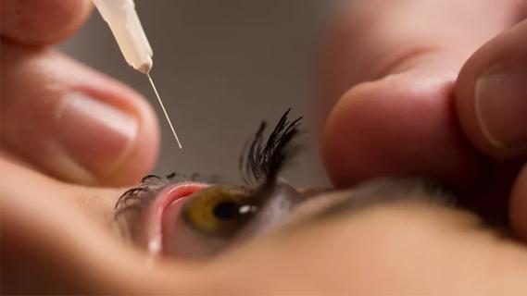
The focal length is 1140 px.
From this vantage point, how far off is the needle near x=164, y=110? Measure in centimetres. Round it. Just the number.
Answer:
16
